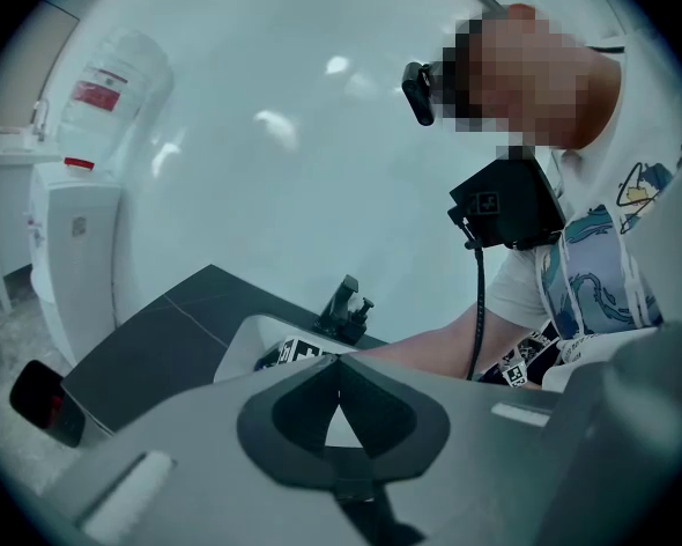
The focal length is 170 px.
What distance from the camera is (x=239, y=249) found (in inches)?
18.99

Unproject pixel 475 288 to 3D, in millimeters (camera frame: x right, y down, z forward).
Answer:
(609, 71, 677)

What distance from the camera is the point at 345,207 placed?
0.488 meters

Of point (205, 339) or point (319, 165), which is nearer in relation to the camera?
point (205, 339)

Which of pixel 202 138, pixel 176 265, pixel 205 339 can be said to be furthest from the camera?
pixel 176 265

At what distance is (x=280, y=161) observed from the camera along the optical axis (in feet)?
1.377

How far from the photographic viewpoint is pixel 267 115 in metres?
0.367

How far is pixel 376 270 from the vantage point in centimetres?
56.9

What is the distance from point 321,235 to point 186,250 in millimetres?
447

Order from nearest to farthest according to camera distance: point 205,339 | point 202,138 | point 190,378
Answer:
point 190,378 < point 205,339 < point 202,138

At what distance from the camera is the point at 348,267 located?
552 millimetres

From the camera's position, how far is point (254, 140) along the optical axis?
0.387m

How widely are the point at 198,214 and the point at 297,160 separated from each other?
0.341 m

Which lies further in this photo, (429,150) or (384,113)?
(429,150)

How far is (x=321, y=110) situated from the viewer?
0.384 m

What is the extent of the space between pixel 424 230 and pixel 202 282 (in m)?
0.684

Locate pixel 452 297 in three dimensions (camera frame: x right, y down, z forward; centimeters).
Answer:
(47.4, 10.6, 66.7)

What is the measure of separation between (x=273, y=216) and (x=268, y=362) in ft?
1.290

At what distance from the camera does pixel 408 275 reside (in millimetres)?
595

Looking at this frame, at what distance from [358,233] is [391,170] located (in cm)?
21.5

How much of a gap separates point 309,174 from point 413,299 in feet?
1.821

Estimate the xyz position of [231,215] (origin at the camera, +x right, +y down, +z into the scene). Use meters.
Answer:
(-0.318, -0.167, 0.447)

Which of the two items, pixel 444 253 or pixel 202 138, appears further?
pixel 444 253
